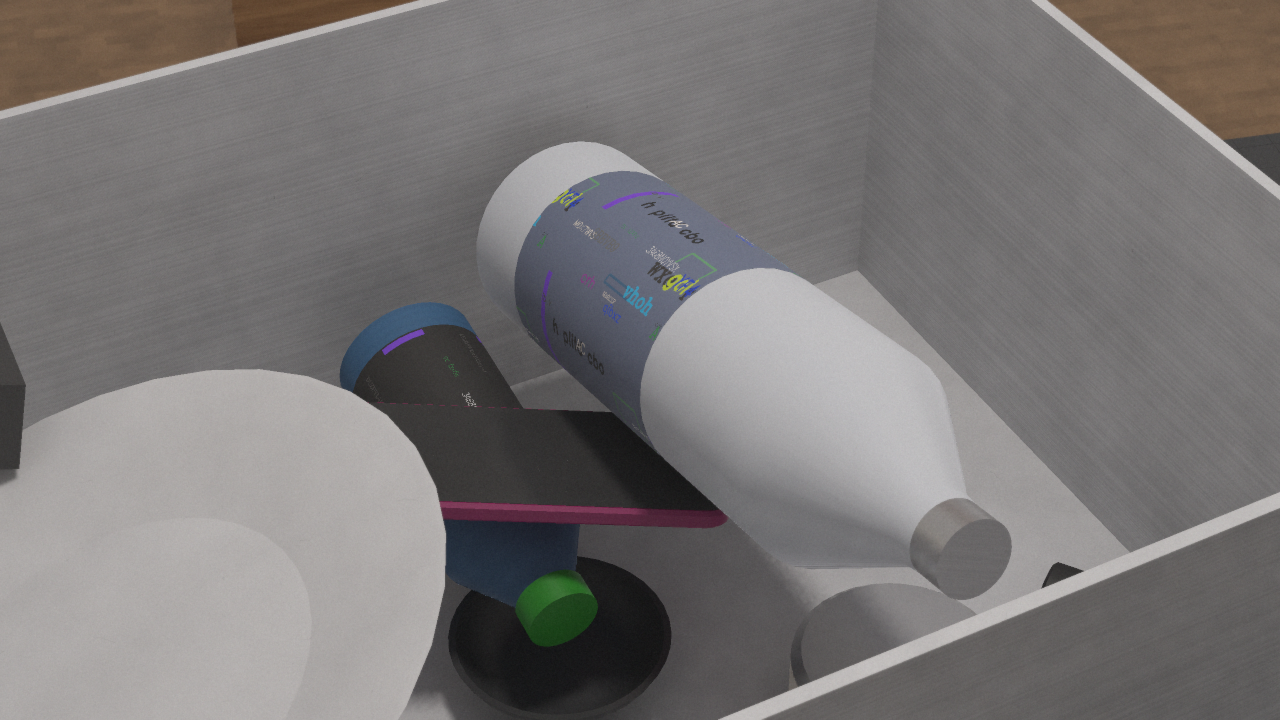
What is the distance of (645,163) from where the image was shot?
1037 mm

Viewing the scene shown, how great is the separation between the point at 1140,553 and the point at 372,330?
0.392m

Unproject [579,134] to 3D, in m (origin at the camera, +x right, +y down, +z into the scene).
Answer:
(-0.027, -0.100, 1.009)

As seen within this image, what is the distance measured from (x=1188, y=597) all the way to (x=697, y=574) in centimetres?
31.3

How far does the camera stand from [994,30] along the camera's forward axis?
37.97 inches

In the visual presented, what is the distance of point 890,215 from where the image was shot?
109.8 centimetres

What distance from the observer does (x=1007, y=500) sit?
101.9 centimetres

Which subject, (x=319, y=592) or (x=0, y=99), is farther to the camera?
(x=0, y=99)

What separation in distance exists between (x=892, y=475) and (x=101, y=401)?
0.927 ft

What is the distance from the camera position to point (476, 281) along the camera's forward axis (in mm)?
1031

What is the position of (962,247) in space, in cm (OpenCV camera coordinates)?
(14.8, -5.2, 104.5)

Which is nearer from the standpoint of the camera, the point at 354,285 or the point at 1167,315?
the point at 1167,315

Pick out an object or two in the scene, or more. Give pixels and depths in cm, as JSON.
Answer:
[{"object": "bowl", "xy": [571, 666], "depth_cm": 93.9}, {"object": "bottle", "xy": [737, 371], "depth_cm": 80.7}]

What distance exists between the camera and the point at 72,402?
3.160 ft

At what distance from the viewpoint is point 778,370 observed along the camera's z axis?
79.5 cm

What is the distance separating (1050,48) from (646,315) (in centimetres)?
21.2

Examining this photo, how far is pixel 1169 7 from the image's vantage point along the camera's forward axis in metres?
2.944
